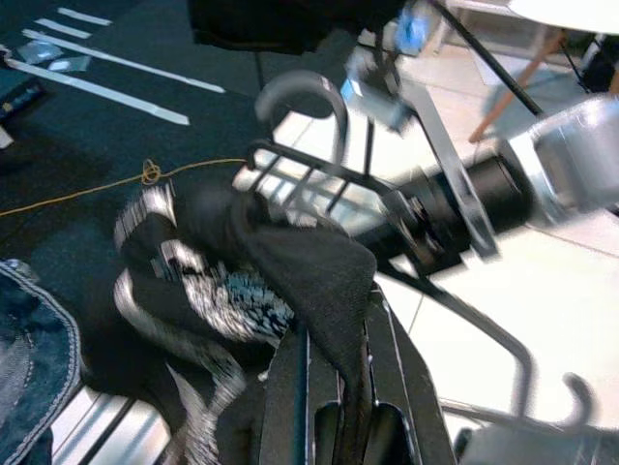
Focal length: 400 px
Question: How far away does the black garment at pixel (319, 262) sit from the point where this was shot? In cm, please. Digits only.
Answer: 8.9

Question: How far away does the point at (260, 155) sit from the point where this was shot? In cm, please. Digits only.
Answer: 121.1

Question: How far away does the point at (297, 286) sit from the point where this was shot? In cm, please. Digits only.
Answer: 8.1

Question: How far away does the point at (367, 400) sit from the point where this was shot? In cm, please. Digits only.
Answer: 6.9

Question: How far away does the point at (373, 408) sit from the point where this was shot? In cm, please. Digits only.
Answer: 6.7

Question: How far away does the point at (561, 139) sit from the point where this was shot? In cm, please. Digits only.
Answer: 20.1

